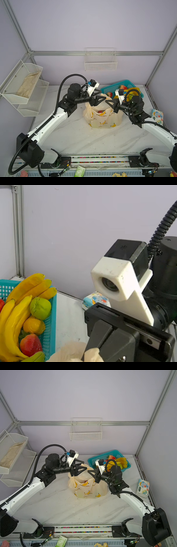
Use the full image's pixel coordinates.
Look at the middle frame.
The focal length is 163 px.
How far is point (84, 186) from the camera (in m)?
0.571
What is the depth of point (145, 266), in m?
0.144
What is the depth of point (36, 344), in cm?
47.7
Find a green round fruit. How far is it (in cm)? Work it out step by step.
Pixel: (40, 308)
Edge pixels: (29, 307), (50, 310)
Span in pixels = sqrt((50 - 29)**2 + (310 - 307)**2) = 21 px
Actual span ~ 6.7 cm
Distance = focal length * actual span / span in pixels = 163 * 6.7 / 21 = 52.0 cm
